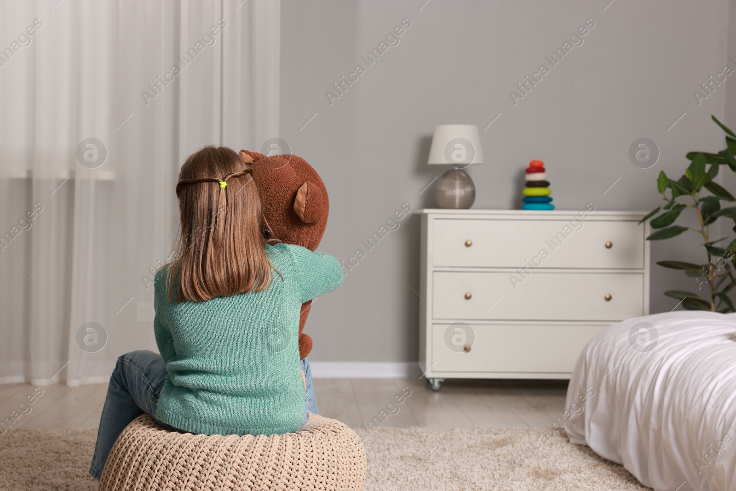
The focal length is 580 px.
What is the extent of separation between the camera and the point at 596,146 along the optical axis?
124 inches

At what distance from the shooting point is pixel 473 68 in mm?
3084

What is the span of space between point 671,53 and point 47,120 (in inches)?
127

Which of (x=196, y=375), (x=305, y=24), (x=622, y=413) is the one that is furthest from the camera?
(x=305, y=24)

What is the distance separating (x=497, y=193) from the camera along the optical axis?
312 cm

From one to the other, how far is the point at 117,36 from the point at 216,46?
460mm

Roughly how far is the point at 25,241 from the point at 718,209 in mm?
3257

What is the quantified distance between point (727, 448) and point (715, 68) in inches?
101

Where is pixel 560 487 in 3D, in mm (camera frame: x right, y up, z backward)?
(542, -683, -1635)

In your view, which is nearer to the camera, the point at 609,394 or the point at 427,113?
the point at 609,394

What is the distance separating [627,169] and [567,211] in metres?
0.68

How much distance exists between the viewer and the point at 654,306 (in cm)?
320

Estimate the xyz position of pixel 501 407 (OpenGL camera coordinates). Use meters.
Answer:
(0.59, -0.71, -2.56)

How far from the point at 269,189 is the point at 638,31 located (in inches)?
109

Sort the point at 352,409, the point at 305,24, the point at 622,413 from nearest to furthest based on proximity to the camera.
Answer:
the point at 622,413 < the point at 352,409 < the point at 305,24

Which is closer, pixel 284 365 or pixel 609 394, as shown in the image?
pixel 284 365

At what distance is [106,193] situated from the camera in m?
2.79

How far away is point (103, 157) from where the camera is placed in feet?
9.09

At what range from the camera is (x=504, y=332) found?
276 cm

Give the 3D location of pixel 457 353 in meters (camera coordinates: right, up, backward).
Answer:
(0.42, -0.51, -2.75)

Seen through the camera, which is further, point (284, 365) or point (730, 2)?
point (730, 2)

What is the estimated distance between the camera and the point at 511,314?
276 cm

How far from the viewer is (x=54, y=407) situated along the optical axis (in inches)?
94.6
